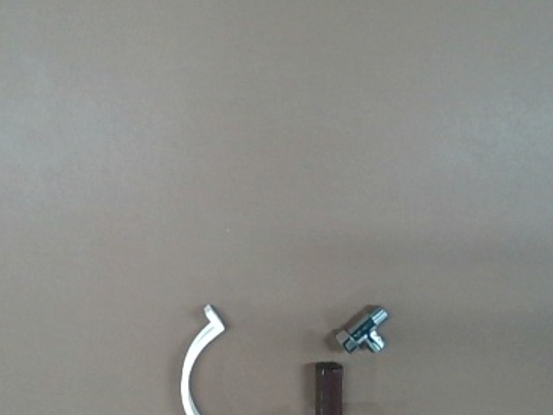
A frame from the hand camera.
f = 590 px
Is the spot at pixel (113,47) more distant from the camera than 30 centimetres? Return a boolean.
true
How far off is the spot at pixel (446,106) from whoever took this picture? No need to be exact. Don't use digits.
sixty-four centimetres
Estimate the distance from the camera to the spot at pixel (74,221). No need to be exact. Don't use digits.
sixty centimetres
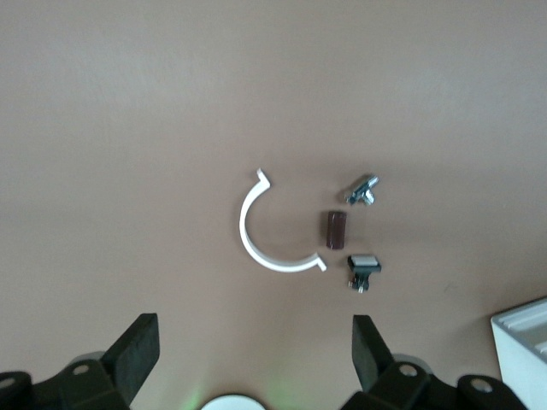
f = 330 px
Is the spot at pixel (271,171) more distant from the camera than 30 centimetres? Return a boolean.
true
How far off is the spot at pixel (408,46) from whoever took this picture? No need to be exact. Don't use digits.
forty-nine centimetres
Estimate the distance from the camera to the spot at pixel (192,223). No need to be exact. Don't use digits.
fifty-four centimetres
